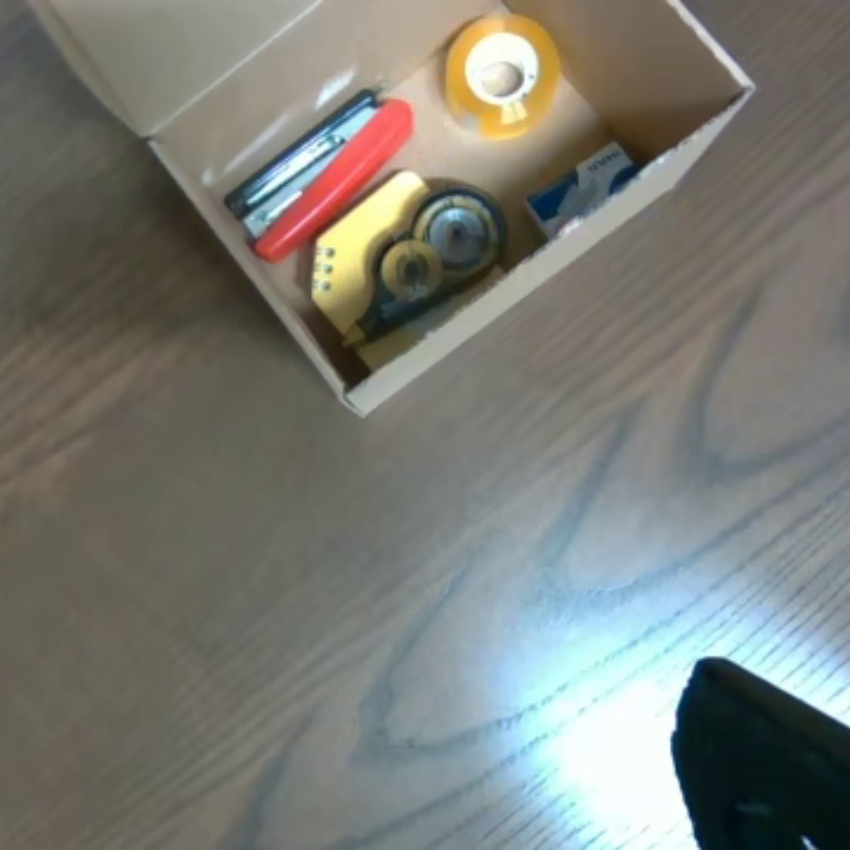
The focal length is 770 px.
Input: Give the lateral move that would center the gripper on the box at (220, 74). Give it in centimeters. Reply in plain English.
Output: Measured sideways from the fingers, the position of the box at (220, 74) is 3.9 cm left.
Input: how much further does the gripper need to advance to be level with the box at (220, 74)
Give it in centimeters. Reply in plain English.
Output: Only counting the approach direction, the box at (220, 74) is forward of the fingertip plane by 26.8 cm.
